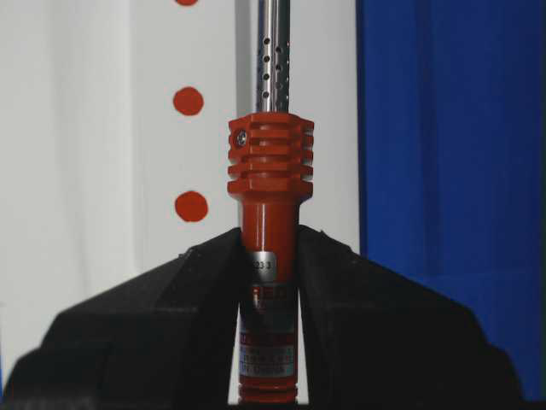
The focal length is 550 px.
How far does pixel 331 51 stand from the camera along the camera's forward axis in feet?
1.177

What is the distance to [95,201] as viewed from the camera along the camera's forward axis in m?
0.337

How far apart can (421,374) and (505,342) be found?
0.376 metres

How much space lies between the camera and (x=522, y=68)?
0.384 metres

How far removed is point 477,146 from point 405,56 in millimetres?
79

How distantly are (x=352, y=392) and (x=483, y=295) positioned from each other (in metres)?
0.358

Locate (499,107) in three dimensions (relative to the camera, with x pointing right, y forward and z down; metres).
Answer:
(0.159, 0.382, -0.073)

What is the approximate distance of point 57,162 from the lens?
330mm

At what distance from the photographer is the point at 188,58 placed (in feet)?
1.122

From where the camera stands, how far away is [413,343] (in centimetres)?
7.4

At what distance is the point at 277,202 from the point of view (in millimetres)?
147

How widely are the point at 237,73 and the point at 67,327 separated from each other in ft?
0.955

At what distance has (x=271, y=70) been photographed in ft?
0.498

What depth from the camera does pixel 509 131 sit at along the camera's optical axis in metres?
0.384

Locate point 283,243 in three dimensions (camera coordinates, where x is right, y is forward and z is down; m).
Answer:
(0.004, 0.147, 0.008)

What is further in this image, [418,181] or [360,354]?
[418,181]

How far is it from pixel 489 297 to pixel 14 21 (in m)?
0.356

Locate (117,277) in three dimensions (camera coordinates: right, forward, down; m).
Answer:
(-0.094, 0.344, 0.040)

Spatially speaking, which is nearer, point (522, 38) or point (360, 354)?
point (360, 354)

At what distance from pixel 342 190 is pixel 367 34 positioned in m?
0.103
